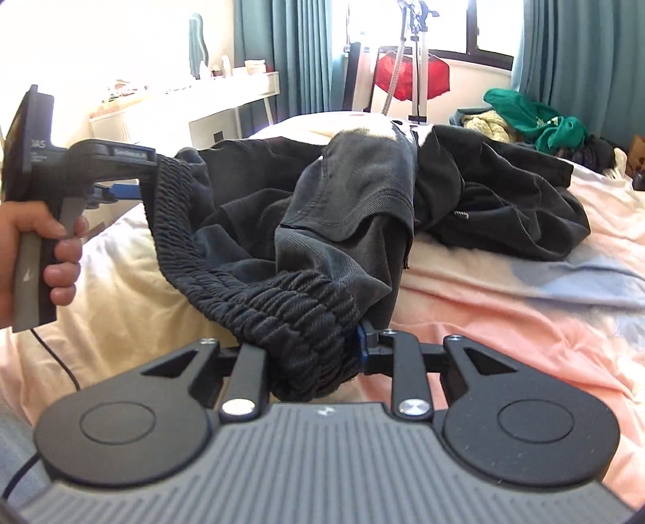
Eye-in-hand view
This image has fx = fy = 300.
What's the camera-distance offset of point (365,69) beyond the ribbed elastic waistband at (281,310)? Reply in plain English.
Around 101.7 cm, I think.
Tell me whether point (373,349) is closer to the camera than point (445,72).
yep
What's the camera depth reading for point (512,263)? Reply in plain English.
I'd estimate 31.7 cm.
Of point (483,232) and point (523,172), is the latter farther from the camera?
yep
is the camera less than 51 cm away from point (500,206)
yep
